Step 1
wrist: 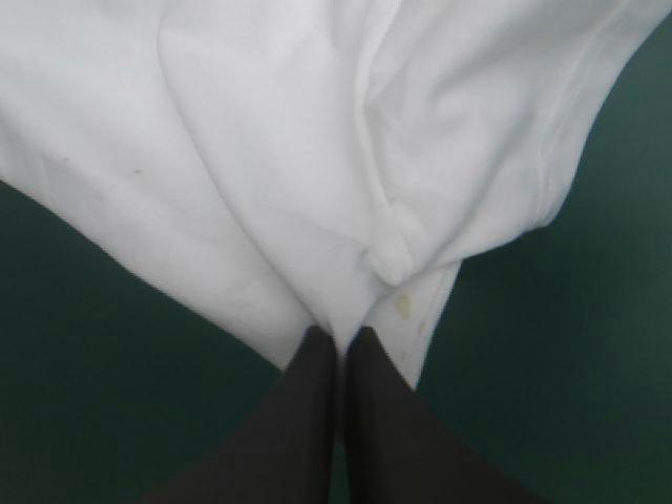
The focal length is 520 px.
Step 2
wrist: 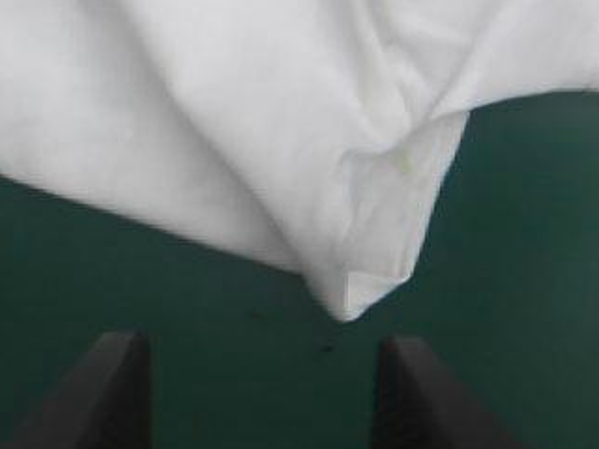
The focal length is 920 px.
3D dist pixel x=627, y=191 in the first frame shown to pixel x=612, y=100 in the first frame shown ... 3 cm
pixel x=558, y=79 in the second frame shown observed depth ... 20 cm
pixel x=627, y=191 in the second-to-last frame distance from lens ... 16 cm
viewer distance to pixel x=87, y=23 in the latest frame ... 21 cm
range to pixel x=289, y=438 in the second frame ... 23 cm
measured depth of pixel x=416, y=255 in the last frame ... 21 cm
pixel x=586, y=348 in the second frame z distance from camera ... 22 cm
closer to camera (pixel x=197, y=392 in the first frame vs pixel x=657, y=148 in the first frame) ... Pixel x=657, y=148 in the first frame
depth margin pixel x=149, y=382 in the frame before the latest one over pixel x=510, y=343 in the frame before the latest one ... 6 cm
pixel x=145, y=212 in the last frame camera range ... 22 cm
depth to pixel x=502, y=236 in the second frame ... 21 cm
